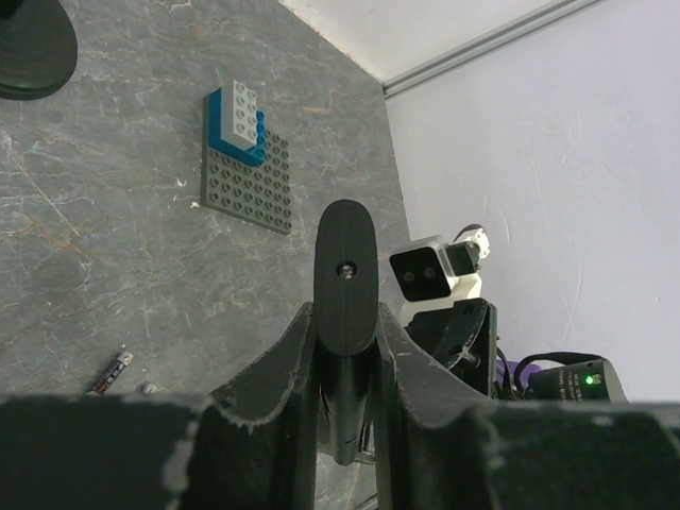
### depth of the remote @ column 346, row 278
A rough figure will do.
10 cm

### Tell which is farther away: the point at column 451, row 34 or the point at column 171, row 255.
the point at column 451, row 34

### How far away does the point at column 327, row 459 sit from the point where this was shot? A rough figure will do.
53 cm

### Estimate depth: the point at column 489, row 101. A rough figure will do.
88 cm

### How far is it from the remote @ column 346, row 278 over to the point at column 18, row 220? A rough figure will do.
32 cm

### Find the real distance, not the image one, between the point at column 327, row 459 and the point at column 290, row 435. A rough figure will do.
51 cm

### Tell me the distance from the camera to the point at column 290, row 435. A rough figure will do.
7 cm

